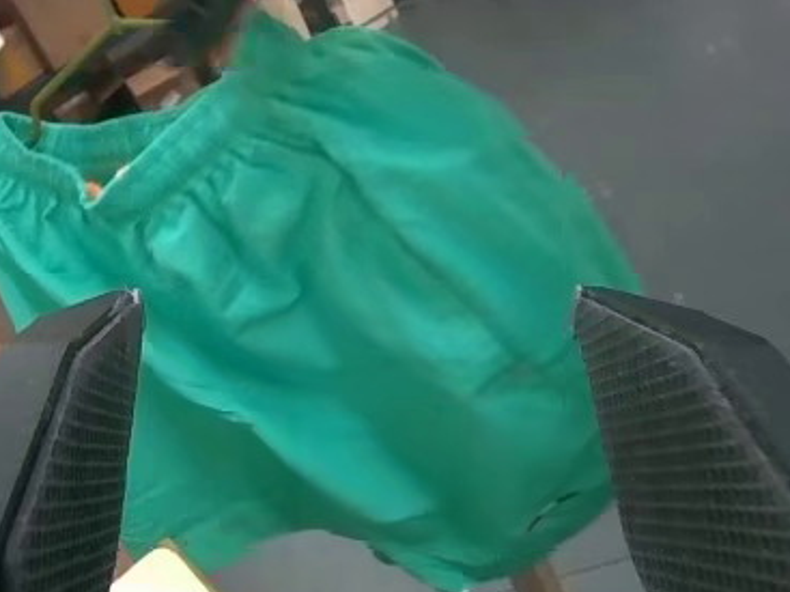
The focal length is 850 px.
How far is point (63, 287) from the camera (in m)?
0.411
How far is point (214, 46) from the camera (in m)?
0.374
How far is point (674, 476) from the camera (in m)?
0.083
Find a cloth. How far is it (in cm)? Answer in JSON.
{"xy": [345, 237], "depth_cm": 37.9}
